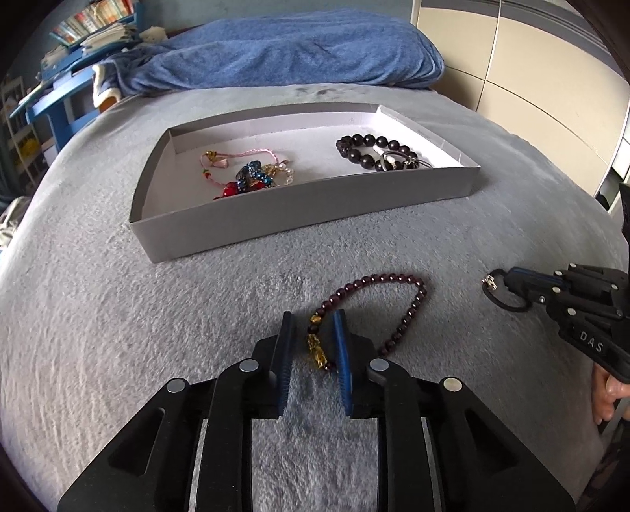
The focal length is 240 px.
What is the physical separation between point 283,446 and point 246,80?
903mm

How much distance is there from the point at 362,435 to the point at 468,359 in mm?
70

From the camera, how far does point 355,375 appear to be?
7.4 cm

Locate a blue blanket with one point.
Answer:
(284, 51)

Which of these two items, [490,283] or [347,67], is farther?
[347,67]

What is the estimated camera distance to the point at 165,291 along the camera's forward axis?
4.85 inches

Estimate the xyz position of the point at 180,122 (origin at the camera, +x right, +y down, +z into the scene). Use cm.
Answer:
(-23.8, -24.4, 32.9)

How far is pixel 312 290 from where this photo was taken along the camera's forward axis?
131 millimetres

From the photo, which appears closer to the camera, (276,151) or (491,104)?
(276,151)

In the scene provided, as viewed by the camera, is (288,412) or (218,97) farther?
(218,97)

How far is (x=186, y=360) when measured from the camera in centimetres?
10.0

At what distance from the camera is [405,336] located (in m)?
0.12

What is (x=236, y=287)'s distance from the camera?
0.13 m

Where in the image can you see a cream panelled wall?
(531, 79)

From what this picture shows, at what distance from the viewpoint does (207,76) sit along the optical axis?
585mm

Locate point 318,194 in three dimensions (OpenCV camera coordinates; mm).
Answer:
(2, -40, 143)

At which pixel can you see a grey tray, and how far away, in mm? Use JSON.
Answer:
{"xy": [299, 214], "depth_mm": 150}

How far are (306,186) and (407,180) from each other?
3.09 inches

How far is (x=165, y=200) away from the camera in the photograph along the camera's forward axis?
0.17 m

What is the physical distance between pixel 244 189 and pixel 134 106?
687 mm

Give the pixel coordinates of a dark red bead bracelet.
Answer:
(398, 299)

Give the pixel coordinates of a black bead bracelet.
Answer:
[370,151]
